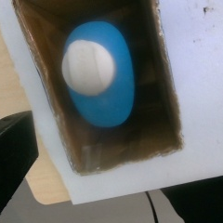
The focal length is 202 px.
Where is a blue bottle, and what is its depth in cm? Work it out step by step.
Position in the image: (115, 98)
Opposite edges: (91, 21), (105, 126)
Size in pixels = sqrt((105 - 91)^2 + (126 - 21)^2) = 106 px
Actual size ≈ 8.1 cm
Depth = focal length * actual size / size in pixels = 202 * 8.1 / 106 = 15.4 cm
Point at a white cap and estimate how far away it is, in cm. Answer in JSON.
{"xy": [88, 68], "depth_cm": 11.7}
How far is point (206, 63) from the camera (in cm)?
29.3
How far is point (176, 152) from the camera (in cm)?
33.0
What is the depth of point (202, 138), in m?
0.319
